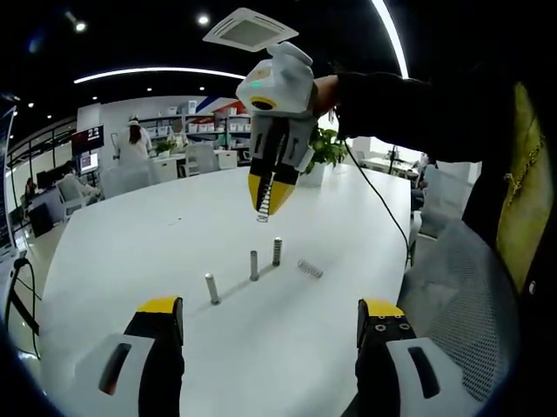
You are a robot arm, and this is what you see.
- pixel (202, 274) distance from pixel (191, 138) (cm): 551.6
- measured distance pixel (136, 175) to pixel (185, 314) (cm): 115.8
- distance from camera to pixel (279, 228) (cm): 49.8
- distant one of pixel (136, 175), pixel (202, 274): pixel (136, 175)
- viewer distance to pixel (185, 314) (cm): 22.9
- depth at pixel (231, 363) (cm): 16.7
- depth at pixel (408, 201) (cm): 81.9
